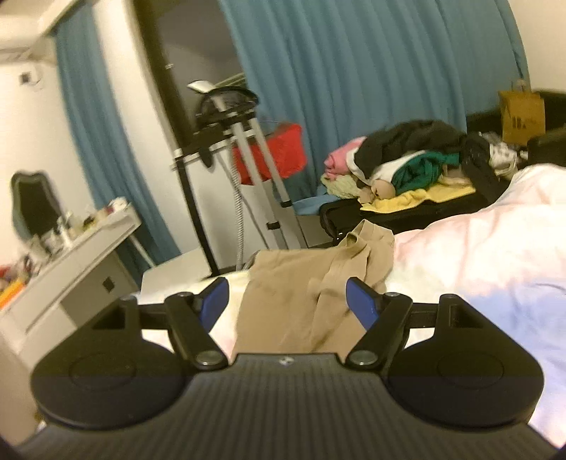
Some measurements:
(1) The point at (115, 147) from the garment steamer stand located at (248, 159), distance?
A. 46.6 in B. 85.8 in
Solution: A. 46.6 in
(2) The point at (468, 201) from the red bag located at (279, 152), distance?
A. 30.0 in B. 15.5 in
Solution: A. 30.0 in
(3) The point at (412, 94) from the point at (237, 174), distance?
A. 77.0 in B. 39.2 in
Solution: B. 39.2 in
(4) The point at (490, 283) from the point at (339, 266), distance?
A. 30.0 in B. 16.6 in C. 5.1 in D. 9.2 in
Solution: D. 9.2 in
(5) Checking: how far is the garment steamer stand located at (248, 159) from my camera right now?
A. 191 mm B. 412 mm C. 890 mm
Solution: C. 890 mm
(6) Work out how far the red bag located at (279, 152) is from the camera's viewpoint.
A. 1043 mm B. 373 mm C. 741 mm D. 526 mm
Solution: A. 1043 mm
